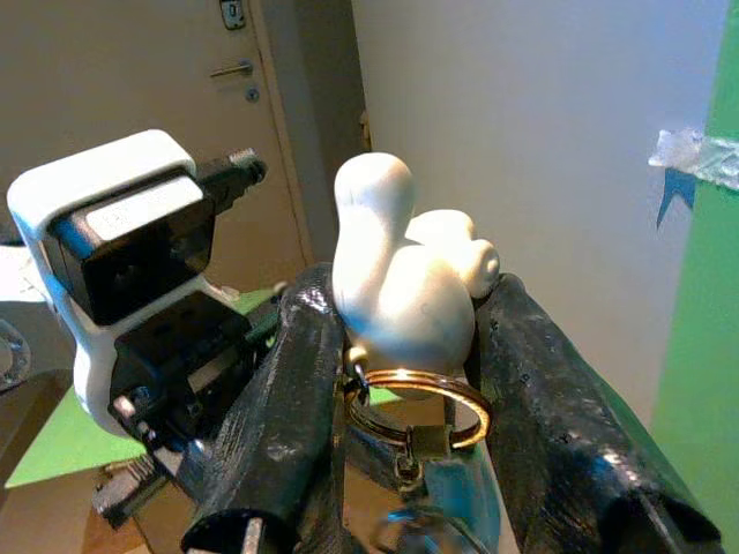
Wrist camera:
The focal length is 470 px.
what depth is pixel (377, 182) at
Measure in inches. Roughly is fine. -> I'd say 3 in.
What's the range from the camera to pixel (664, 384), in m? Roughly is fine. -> Roughly 0.32 m.
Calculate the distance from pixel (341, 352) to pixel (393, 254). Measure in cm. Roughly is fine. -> approx 2 cm
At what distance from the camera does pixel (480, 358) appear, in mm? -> Its depth is about 83 mm.
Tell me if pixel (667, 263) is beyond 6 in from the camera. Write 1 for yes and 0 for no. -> 1
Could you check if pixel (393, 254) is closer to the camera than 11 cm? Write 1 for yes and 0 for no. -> 1
